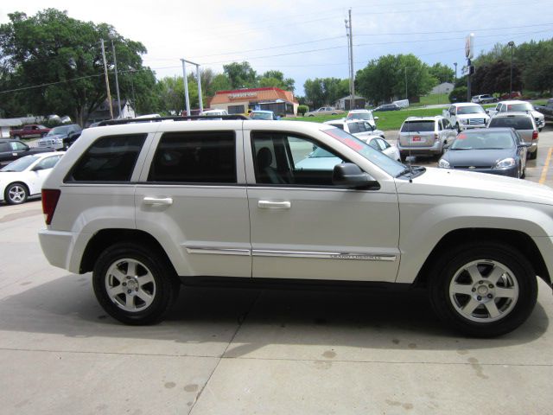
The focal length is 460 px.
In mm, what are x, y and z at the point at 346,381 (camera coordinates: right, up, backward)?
(495, -1223, -3217)

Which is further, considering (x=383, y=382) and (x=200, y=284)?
(x=200, y=284)

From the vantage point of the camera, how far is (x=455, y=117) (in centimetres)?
2467

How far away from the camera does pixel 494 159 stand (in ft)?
32.2

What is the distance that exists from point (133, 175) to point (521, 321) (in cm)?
352

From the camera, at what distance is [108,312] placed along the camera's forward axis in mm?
4355

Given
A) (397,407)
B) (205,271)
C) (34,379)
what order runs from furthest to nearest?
1. (205,271)
2. (34,379)
3. (397,407)

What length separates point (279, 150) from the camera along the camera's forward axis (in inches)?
164

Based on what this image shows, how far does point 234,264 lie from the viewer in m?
4.00

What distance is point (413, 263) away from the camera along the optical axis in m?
3.70

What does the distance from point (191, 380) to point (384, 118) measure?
4425 cm

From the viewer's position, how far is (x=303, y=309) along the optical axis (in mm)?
4582

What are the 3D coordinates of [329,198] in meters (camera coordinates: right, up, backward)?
(0.43, 0.07, -3.75)

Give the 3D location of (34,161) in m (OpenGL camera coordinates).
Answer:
(-7.60, 1.45, -14.37)

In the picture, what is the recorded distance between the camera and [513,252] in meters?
3.57

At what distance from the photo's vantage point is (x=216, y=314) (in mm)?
4551

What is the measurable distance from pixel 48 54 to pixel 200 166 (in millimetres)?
58982

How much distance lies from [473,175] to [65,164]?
12.6 feet

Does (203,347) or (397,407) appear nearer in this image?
(397,407)

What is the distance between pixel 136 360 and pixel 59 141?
31.4 metres

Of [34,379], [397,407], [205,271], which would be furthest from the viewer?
[205,271]

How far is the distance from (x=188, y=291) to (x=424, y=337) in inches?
105
